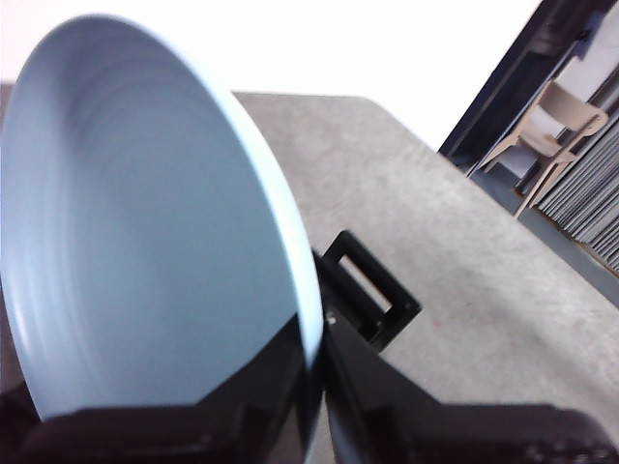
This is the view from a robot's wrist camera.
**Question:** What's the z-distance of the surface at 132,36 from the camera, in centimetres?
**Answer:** 14.3 cm

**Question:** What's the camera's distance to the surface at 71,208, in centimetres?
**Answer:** 20.5 cm

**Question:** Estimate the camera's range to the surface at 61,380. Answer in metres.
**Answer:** 0.201 m

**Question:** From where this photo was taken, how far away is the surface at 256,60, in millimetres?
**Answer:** 781 mm

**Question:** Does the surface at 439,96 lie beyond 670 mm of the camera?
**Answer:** yep

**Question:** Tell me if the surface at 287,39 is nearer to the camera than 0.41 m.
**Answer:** nope

